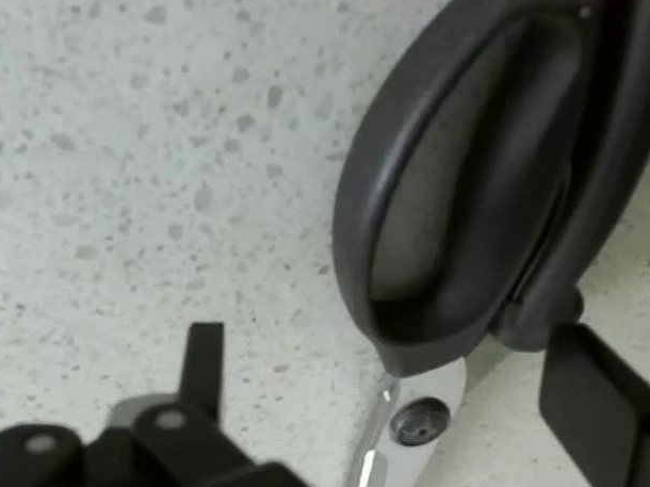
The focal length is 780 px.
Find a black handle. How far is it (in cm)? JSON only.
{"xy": [424, 327], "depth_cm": 19.6}
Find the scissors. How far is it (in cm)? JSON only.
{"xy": [514, 114], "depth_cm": 16.0}
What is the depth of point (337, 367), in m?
0.223
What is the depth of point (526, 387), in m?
0.258
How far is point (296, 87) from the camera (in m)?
0.161
